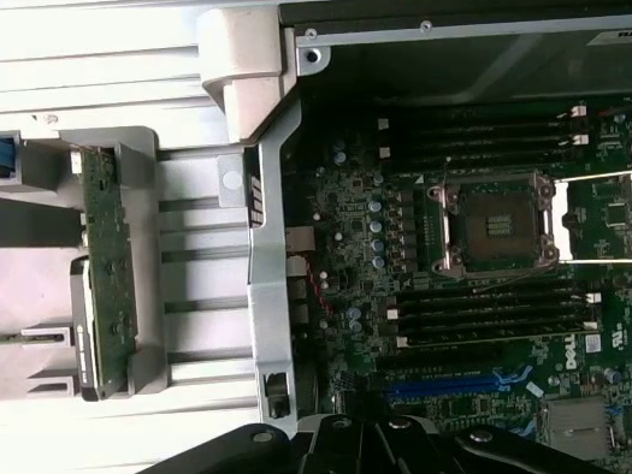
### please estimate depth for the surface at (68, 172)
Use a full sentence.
The distance from the camera to the surface at (68, 172) is 37.1 cm.

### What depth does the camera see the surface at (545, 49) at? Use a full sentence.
The camera is separated from the surface at (545, 49) by 25.6 cm.

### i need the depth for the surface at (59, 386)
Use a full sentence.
The surface at (59, 386) is at a depth of 34.7 cm.

